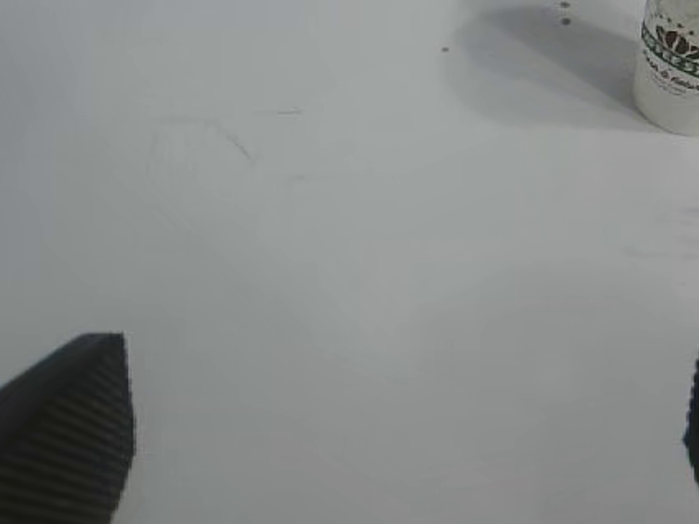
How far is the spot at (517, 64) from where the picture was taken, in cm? 46.1
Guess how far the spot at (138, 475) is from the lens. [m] 0.366
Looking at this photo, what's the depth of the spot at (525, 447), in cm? 35.8
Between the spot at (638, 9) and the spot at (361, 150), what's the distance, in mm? 191
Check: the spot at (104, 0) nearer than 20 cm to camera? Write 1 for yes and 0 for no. 0
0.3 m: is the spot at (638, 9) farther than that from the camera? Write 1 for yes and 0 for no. 1
